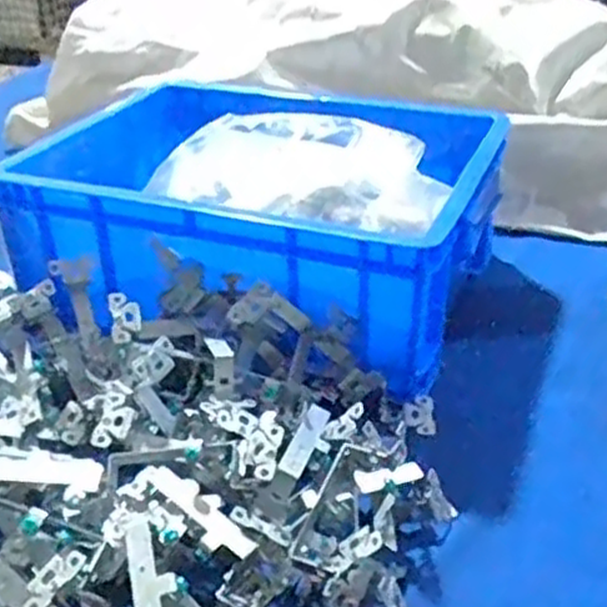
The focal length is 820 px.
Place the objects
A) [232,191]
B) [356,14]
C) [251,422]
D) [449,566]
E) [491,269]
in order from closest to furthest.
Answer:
[449,566] < [251,422] < [232,191] < [491,269] < [356,14]

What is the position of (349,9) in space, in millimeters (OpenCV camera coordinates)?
(48, -306, 868)

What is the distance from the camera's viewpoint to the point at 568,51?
799 millimetres

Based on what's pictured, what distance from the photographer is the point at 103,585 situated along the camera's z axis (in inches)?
15.98

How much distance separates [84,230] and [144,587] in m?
0.291

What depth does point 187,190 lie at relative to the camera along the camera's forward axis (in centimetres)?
63.3

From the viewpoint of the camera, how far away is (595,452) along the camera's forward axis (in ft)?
1.785

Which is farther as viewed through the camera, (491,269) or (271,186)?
(491,269)

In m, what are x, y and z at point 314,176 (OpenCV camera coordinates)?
(0.008, -0.099, 0.649)

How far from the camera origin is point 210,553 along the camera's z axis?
0.419 meters

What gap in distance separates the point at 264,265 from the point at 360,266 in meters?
0.069

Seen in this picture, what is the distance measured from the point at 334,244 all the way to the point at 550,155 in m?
0.348

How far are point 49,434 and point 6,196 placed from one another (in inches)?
7.23

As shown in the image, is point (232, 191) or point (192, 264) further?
point (232, 191)

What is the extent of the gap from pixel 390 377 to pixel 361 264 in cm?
8.7

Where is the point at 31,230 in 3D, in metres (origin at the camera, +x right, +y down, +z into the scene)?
(-0.198, -0.053, 0.611)

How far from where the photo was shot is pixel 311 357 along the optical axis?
561 millimetres

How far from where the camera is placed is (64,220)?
23.37 inches

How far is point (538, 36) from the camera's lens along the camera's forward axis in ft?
2.637

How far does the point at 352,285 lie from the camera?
53.0 centimetres

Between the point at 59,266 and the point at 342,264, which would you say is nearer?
the point at 342,264

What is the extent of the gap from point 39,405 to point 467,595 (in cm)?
30.1

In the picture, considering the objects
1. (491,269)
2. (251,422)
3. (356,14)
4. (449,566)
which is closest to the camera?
(449,566)
